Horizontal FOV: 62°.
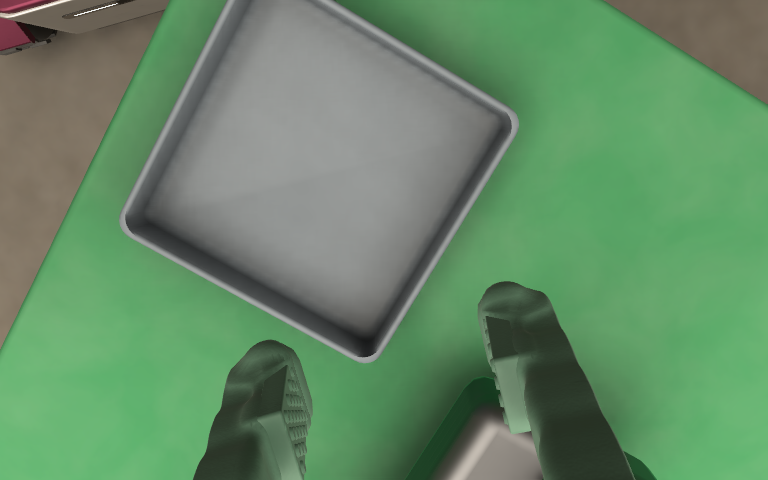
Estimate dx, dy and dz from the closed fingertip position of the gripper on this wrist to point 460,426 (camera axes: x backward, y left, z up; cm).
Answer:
(-7.0, -2.6, -3.9)

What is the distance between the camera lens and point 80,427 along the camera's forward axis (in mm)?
301

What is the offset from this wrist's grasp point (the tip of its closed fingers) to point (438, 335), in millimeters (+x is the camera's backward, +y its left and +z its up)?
(-121, -22, -12)

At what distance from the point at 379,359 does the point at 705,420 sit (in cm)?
15.6

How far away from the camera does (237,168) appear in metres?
0.271

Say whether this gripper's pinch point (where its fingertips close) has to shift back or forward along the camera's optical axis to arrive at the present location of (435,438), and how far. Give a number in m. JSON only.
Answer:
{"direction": "forward", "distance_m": 0.088}

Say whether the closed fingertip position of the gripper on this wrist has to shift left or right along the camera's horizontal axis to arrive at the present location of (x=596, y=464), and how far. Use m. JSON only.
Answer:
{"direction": "right", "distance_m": 0.028}

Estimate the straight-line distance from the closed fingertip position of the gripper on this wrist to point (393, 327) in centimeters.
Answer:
9.1

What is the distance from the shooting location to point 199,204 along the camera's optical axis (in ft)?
0.901

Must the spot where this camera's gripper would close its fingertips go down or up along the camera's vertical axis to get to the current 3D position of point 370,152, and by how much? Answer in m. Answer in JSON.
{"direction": "up", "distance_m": 0.069}

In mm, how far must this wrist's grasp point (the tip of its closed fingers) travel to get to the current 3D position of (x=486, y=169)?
105

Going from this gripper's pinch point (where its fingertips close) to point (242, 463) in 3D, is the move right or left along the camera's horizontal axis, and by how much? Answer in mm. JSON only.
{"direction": "left", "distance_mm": 29}

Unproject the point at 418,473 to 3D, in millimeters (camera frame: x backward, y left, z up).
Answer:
(-255, -14, -94)

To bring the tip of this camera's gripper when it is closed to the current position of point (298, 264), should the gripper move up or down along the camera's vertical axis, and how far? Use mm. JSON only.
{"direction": "up", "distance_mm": 21}

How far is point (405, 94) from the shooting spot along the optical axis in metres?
0.265

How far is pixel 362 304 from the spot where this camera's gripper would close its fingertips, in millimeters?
113

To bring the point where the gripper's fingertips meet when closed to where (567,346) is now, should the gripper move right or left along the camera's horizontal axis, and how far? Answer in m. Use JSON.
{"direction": "right", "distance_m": 0.036}

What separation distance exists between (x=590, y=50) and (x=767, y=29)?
87.2cm

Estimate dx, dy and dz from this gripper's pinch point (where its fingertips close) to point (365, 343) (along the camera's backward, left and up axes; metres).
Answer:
(-0.109, 0.011, -0.014)

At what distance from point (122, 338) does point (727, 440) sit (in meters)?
0.288
